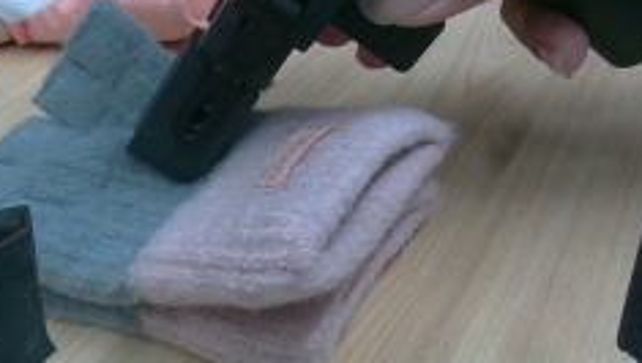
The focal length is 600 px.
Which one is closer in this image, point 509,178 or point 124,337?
point 124,337

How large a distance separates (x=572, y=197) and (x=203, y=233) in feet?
0.385

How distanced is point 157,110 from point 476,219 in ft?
0.330

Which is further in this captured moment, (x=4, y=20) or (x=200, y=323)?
(x=4, y=20)

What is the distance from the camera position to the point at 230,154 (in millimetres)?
172

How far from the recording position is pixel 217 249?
0.137m

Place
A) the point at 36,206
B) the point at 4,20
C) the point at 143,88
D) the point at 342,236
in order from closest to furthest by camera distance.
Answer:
the point at 342,236
the point at 36,206
the point at 143,88
the point at 4,20

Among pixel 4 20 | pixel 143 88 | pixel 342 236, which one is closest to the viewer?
pixel 342 236

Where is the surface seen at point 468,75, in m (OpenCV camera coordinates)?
(0.061, -0.044, 0.255)

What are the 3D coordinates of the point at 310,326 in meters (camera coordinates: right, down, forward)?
(-0.003, 0.034, 0.140)

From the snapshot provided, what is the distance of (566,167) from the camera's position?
0.203 metres

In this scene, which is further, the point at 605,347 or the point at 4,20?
the point at 4,20

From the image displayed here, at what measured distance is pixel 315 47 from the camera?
11.22 inches

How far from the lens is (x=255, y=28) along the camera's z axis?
13.5 centimetres

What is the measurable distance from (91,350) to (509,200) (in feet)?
0.435

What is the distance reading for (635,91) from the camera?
9.30 inches

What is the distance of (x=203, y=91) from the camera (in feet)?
0.506

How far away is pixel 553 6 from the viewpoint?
16.8 cm

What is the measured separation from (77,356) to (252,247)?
0.204 ft

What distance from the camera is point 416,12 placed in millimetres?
143

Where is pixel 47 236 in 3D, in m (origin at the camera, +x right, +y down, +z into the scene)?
(-0.076, 0.015, 0.158)

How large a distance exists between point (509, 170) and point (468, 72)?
2.64 inches

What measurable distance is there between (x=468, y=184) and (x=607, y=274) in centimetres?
5.1
